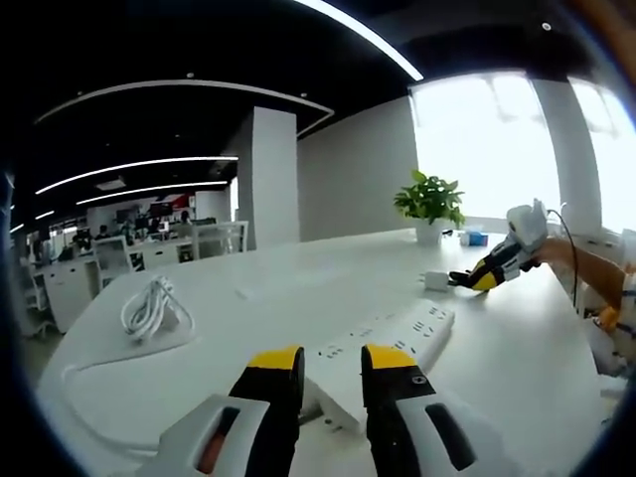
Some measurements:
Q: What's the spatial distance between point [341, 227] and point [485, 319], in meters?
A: 3.07
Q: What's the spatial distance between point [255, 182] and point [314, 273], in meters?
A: 2.44
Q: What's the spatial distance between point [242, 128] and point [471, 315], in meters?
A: 3.47
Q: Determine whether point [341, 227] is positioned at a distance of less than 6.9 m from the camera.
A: Yes.
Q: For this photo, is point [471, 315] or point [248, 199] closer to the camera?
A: point [471, 315]
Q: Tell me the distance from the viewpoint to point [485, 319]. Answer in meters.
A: 0.24
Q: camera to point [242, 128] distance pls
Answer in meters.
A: 2.67
